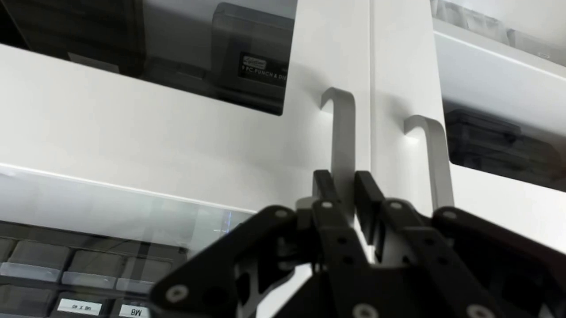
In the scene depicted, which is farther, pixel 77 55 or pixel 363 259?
pixel 77 55

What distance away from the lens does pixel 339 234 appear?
101 mm

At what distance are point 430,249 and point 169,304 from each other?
73mm

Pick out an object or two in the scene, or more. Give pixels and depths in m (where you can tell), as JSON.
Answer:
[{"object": "pale handle", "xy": [343, 141]}, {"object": "shelf door", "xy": [243, 145]}, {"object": "matching panel", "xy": [389, 57]}, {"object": "dark case", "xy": [254, 42], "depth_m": 0.383}]

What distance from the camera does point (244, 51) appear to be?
39.7 centimetres

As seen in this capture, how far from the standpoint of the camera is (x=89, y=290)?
15.62 inches

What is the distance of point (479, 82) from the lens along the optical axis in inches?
17.95

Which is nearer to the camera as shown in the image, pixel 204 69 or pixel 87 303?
pixel 87 303

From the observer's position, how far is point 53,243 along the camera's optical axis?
40.7 centimetres

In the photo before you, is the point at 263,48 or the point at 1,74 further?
the point at 263,48

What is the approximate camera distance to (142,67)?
1.486 feet

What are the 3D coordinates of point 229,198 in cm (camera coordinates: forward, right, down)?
(18.7, -3.2, 2.2)

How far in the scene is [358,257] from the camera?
9.1 centimetres

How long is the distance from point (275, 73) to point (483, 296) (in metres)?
0.377

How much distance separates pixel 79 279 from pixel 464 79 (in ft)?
1.857

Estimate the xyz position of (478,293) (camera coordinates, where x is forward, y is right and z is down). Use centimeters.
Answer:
(7.5, 4.4, 3.1)

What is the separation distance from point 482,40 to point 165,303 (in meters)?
0.470

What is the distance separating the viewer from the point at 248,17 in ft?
1.235
